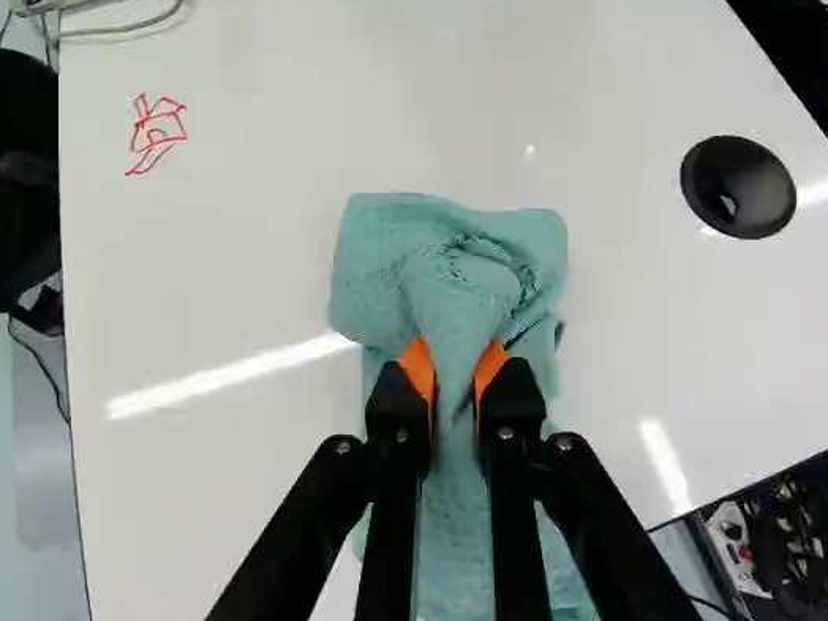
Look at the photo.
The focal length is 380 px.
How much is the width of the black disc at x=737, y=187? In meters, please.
0.091 m
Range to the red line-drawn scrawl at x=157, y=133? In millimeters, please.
298 mm
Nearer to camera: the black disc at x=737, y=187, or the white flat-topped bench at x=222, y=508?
the white flat-topped bench
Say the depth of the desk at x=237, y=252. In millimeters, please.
269 mm
